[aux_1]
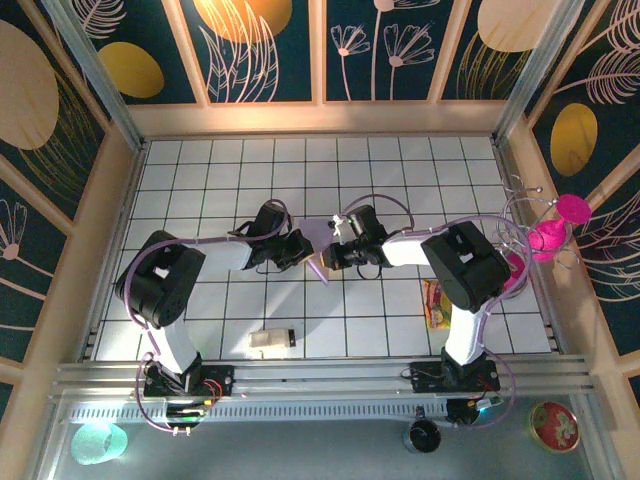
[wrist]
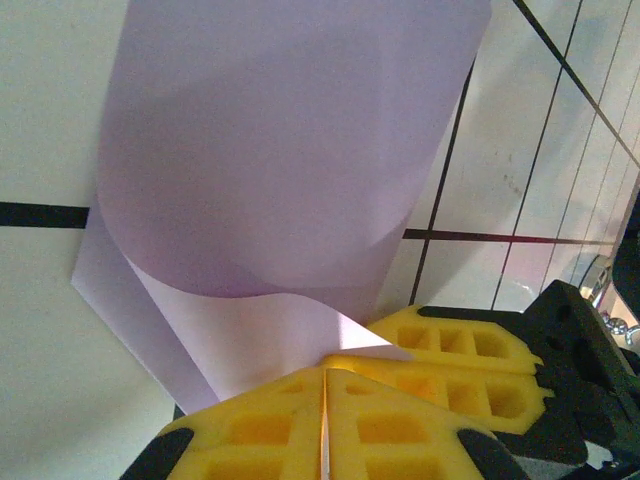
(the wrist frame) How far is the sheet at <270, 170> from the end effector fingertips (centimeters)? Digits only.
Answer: 5
